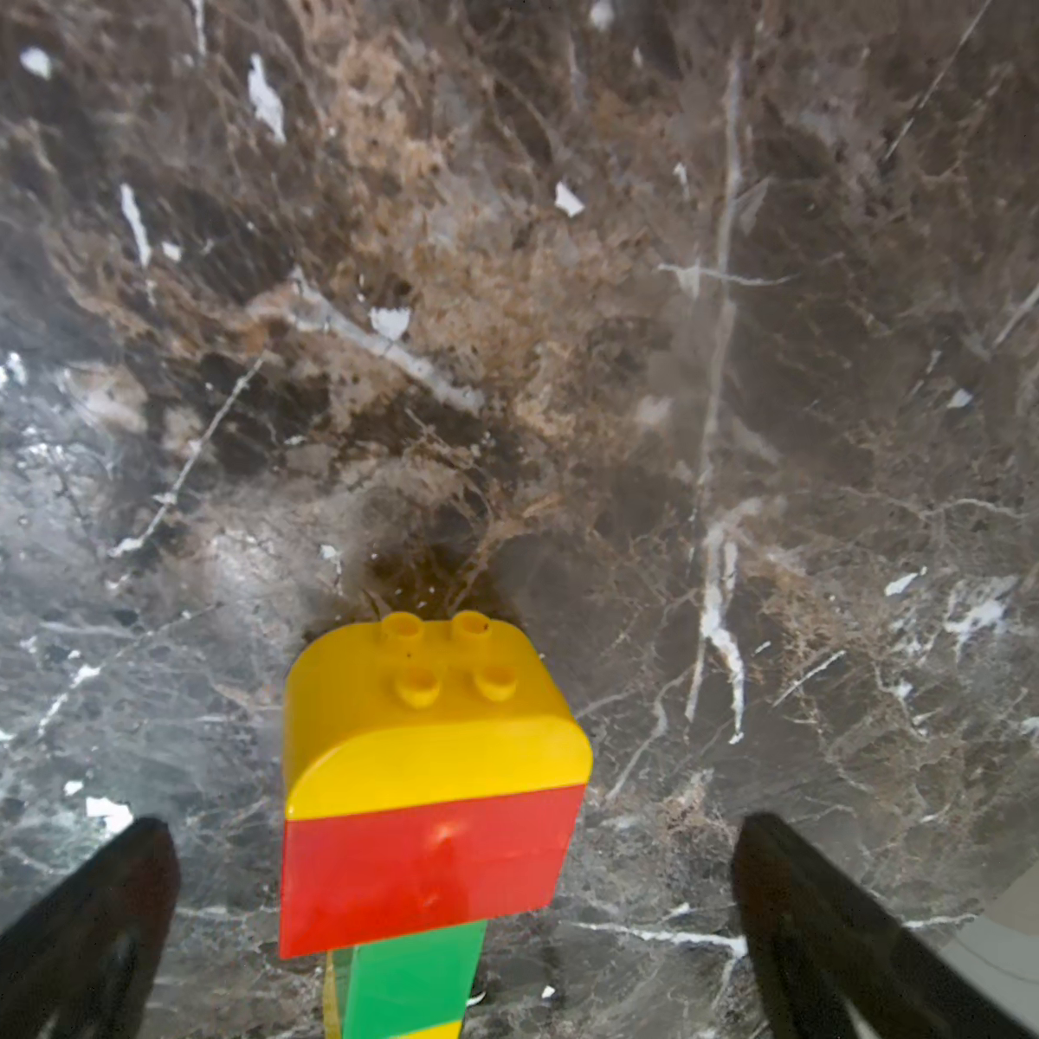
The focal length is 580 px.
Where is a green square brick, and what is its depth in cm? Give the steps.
Location: (403, 979)
Opposite edges: (337, 1000), (475, 971)
Size in the image = √((475 - 337)² + (1000 - 971)²) = 141 px
True size ≈ 3.4 cm
Distance = focal length · true size / size in the image = 580 · 3.4 / 141 = 14.0 cm
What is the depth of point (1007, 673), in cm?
21.9
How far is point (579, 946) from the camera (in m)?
0.216
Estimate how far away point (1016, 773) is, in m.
0.257
